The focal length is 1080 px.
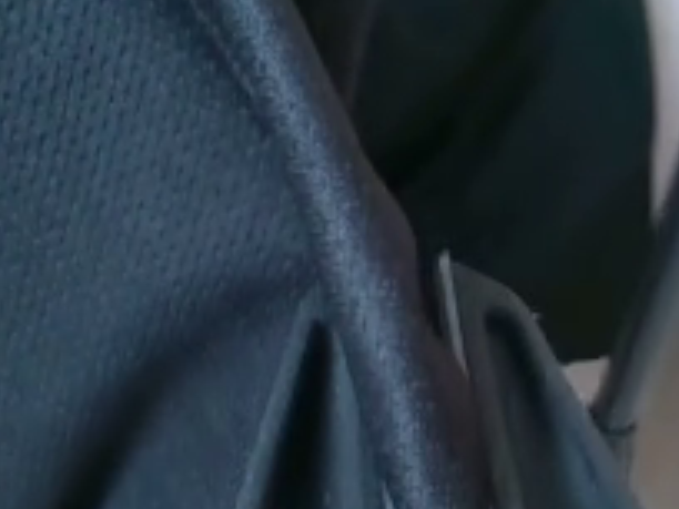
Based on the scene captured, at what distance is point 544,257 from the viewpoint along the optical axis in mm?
675

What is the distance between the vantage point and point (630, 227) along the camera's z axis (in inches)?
26.36

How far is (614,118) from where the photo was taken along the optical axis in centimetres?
61.6

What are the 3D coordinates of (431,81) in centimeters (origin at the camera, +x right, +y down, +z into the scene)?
(4.9, -9.2, 59.3)

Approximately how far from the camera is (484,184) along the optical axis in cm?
64.7

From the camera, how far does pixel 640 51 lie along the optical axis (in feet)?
1.949

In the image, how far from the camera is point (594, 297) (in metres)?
0.714

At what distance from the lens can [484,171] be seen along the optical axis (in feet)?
2.106

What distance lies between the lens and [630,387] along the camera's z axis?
478 millimetres

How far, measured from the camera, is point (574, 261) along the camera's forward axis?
26.90 inches
